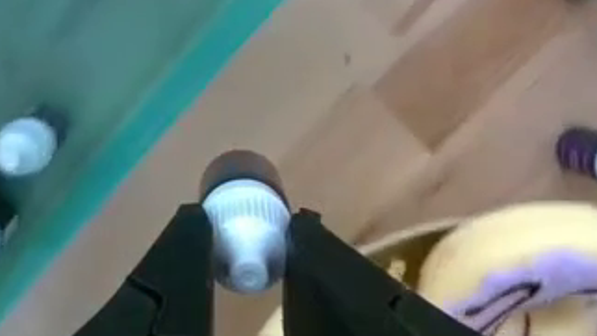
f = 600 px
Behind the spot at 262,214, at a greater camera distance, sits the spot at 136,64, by 11.9 centimeters.
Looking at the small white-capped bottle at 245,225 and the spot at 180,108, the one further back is the spot at 180,108.
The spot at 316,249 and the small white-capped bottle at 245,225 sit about 1.2 centimeters from each other.
